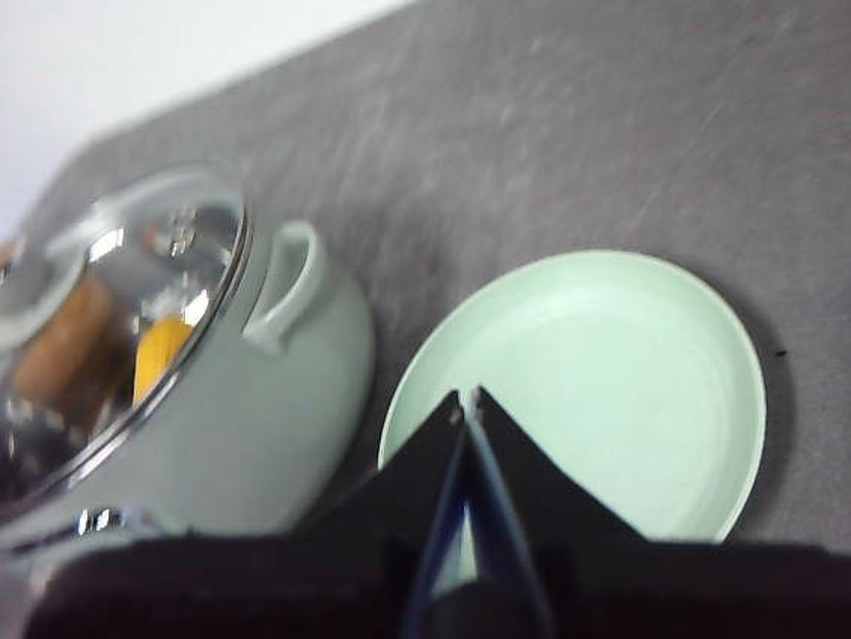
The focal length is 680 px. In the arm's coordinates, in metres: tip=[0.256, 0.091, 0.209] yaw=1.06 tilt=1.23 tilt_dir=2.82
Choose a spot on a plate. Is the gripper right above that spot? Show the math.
Plate: pixel (594, 385)
Going straight down, the gripper lands: below the image
Gap right in the image ≈ -0.021 m
Gap up in the image ≈ 0.140 m
Image right, in the arm's axes = (cos(yaw), sin(yaw)) = (cos(1.06), sin(1.06)) = (0.489, 0.872)
Image up, in the arm's axes = (-sin(yaw), cos(yaw)) = (-0.872, 0.489)
Move = gap right * image right + gap up * image up = -0.021 * (0.489, 0.872) + 0.140 * (-0.872, 0.489) = (-0.132, 0.050) m
Goal = tip + move = (0.256, 0.091) + (-0.132, 0.050) = (0.124, 0.141) m
Length of the move = sqrt((-0.132)^2 + 0.050^2) = 0.141 m
Lined up (within 0.02 m)? 0.141 >= 0.02, so no
